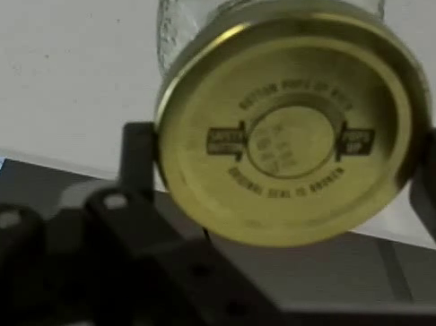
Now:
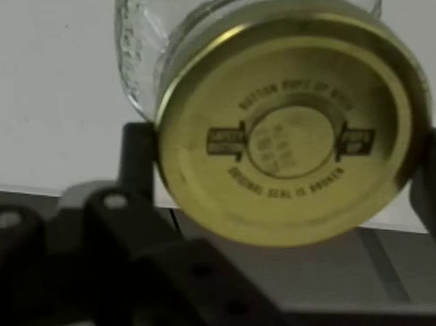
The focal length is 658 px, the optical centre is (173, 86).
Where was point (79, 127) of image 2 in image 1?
[121, 113]
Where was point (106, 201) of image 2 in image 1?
on the gripper
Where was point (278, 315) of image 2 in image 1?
on the gripper
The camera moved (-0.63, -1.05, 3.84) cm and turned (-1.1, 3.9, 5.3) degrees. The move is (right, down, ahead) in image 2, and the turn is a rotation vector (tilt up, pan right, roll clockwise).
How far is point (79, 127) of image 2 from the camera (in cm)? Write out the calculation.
Match in image 1: (121, 113)
Lens distortion: small
Without the rotation = (121, 113) rotated by (1.1, -3.9, -5.3) degrees = (78, 107)
Shift in y = 107 − 127 = -20 px
Pixels from centre = 107 − 86 = 21 px
Depth = (focal length × move down − pixels from centre × move ahead) ÷ shift = (658 × (-1.05) − 21 × 3.84) ÷ (-20) = (-690.9 − 80.64) ÷ (-20) = -771.54 ÷ (-20) = 38.6 cm
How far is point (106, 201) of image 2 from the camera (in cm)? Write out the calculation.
Match in image 1: it moves with the camera, so can't triangulate
Estimated depth ≈ 12.0 cm
